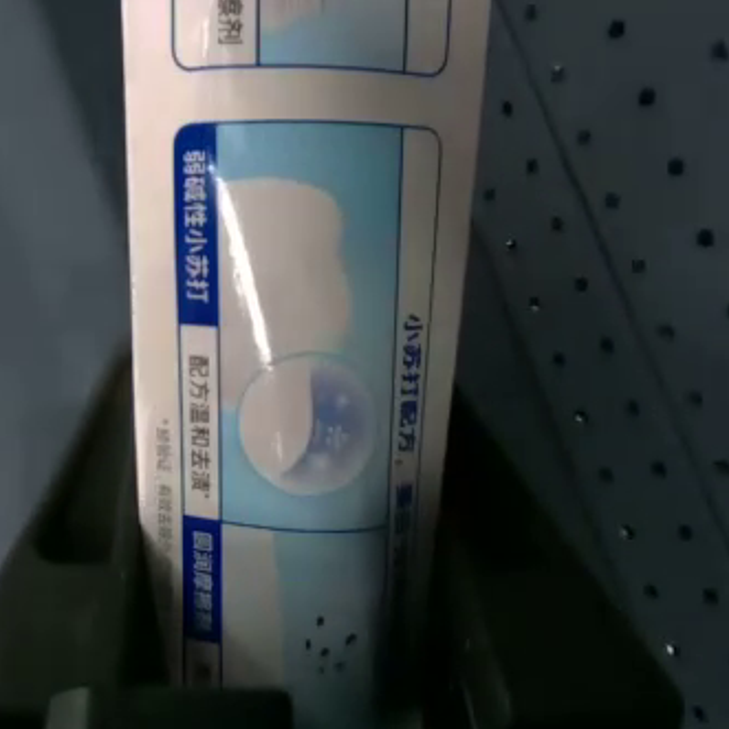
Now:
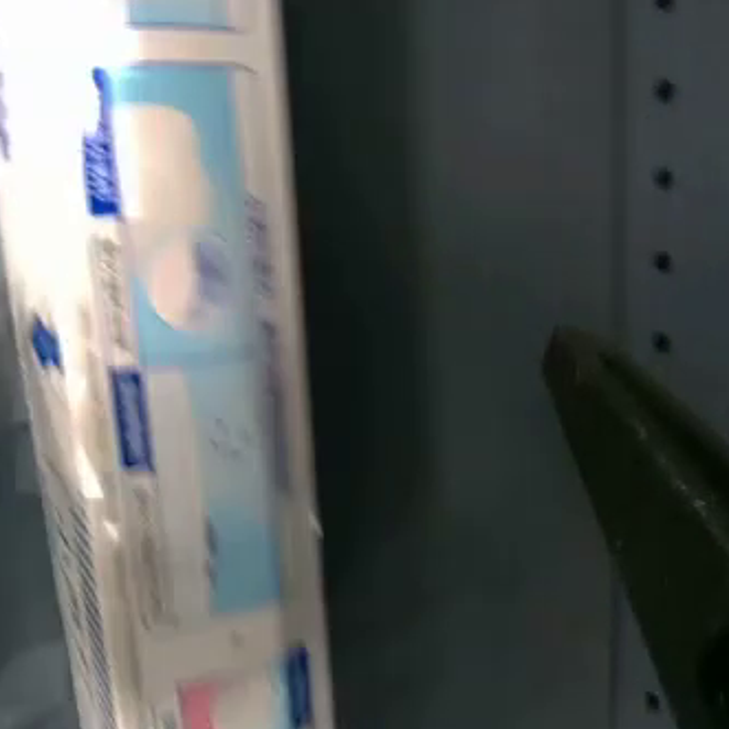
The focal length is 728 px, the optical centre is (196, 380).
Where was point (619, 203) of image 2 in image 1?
[510, 283]
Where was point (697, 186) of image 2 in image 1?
[554, 258]
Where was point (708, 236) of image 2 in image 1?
[574, 289]
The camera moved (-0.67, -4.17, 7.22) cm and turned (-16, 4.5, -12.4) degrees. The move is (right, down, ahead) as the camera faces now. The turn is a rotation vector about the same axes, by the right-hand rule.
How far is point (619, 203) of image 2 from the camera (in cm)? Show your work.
Same point in image 1: (510, 283)
Lens distortion: too large to triangulate
Estimated depth ~ 21.8 cm
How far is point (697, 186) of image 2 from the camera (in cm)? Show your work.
Same point in image 1: (554, 258)
Lens distortion: too large to triangulate
Estimated depth ~ 20.5 cm
